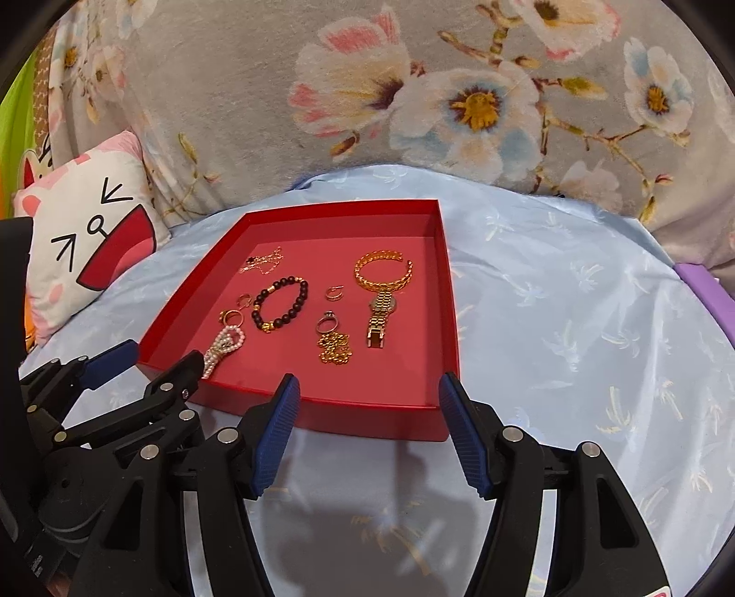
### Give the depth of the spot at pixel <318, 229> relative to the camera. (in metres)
around 0.335 m

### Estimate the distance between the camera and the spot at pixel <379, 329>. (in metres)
around 0.218 m

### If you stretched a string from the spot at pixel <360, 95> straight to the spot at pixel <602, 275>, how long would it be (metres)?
around 0.375 m

